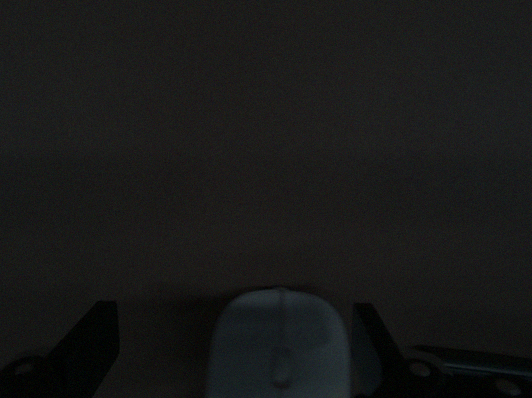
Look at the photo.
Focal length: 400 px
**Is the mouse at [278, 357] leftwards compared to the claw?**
No.

